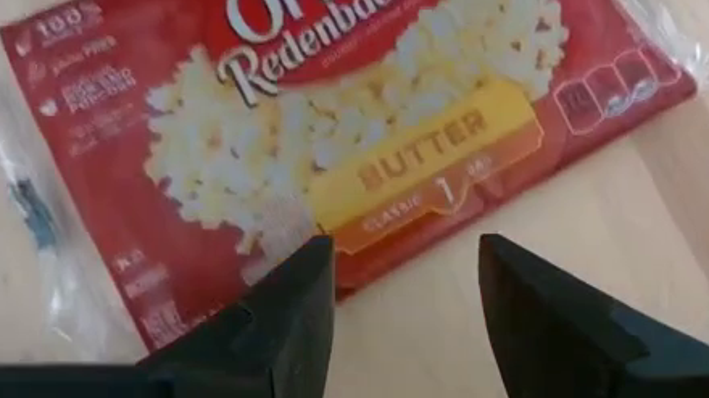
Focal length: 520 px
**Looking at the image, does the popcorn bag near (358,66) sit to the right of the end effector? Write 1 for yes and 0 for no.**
0

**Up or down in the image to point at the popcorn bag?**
up

